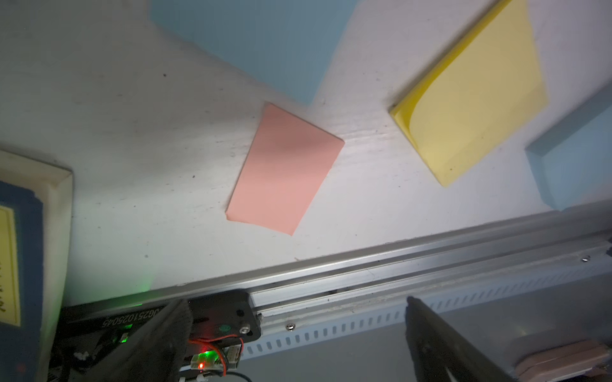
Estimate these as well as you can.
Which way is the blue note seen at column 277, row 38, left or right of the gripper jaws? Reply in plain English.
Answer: That's left.
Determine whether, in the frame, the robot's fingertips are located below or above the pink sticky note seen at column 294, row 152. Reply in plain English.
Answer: In the frame, the robot's fingertips are below the pink sticky note seen at column 294, row 152.
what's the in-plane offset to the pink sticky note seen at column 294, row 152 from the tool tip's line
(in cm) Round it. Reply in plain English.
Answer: The offset is 1 centimetre left and 5 centimetres up.
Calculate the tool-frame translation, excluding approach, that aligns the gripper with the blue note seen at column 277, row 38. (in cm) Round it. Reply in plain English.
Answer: Aligning the claw with the blue note seen at column 277, row 38 in the end effector's frame takes 1 centimetre left and 10 centimetres up.
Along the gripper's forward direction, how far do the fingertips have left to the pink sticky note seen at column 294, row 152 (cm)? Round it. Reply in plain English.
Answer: Roughly 6 centimetres.
